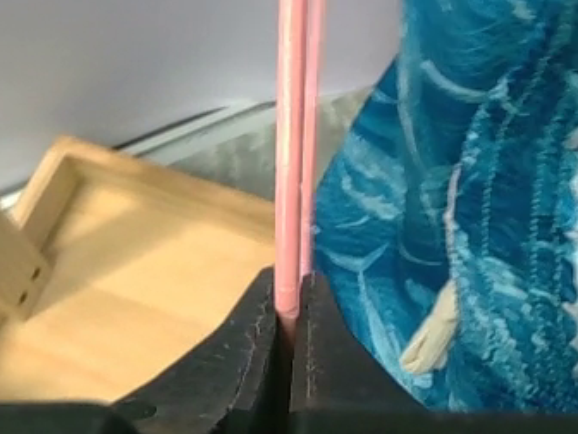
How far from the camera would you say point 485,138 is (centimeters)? 22.5cm.
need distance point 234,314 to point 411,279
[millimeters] 335mm.
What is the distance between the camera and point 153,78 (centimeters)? 56.1cm.
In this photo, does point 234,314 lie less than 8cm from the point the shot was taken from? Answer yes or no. No.
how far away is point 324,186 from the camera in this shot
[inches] 17.8in.
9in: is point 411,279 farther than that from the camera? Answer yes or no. Yes.
